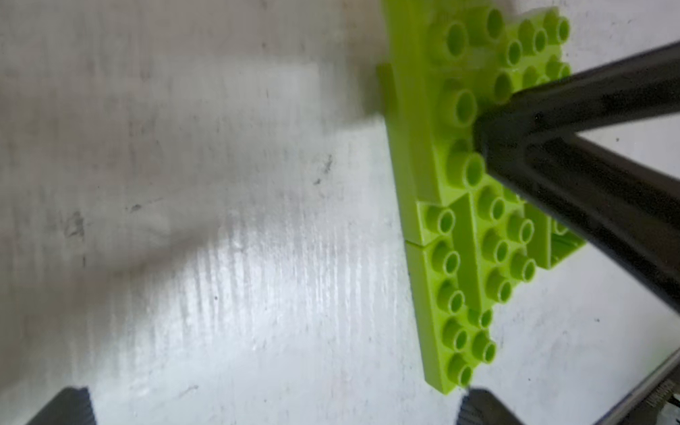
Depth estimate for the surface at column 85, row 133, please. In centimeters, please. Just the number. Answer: 9.6
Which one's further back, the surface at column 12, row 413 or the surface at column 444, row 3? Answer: surface at column 444, row 3
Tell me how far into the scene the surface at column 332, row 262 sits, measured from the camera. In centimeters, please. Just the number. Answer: 15.5
